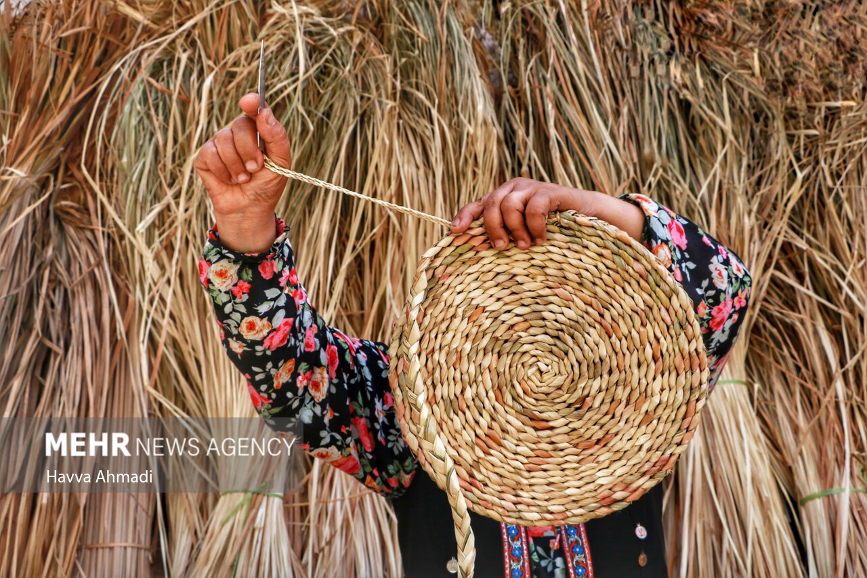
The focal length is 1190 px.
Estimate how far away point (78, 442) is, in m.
1.814
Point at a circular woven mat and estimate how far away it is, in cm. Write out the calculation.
Location: (545, 375)
Edges: (412, 450), (686, 294)
Size in the image = sqrt((686 - 412)**2 + (450 - 294)**2) = 315 px
Physical size ~ 31.3 cm
Depth = focal length * physical size / size in the image = 1190 * 31.3 / 315 = 118.2 cm
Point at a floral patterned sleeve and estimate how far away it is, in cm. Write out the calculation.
Location: (305, 364)
Edges: (209, 229), (404, 490)
Size in the image = sqrt((404 - 209)**2 + (490 - 229)**2) = 326 px
Physical size ~ 36.7 cm
Depth = focal length * physical size / size in the image = 1190 * 36.7 / 326 = 134.0 cm
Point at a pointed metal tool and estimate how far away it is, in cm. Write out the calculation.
Location: (261, 91)
Edges: (260, 149), (263, 38)
Size in the image = sqrt((263 - 260)**2 + (149 - 38)**2) = 111 px
Physical size ~ 11.0 cm
Depth = focal length * physical size / size in the image = 1190 * 11.0 / 111 = 117.9 cm
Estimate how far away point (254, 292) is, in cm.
125.5
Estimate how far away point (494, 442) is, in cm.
118.9
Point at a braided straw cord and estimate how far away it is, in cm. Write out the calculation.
Location: (349, 192)
Edges: (265, 163), (450, 225)
Size in the image = sqrt((450 - 265)**2 + (225 - 163)**2) = 195 px
Physical size ~ 19.2 cm
Depth = focal length * physical size / size in the image = 1190 * 19.2 / 195 = 117.2 cm
